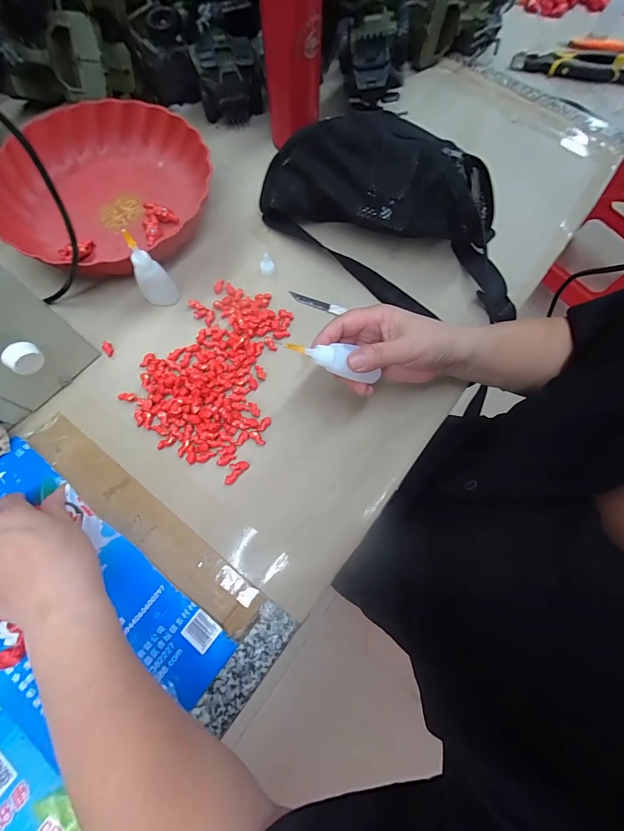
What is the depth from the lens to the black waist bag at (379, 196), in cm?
37.3
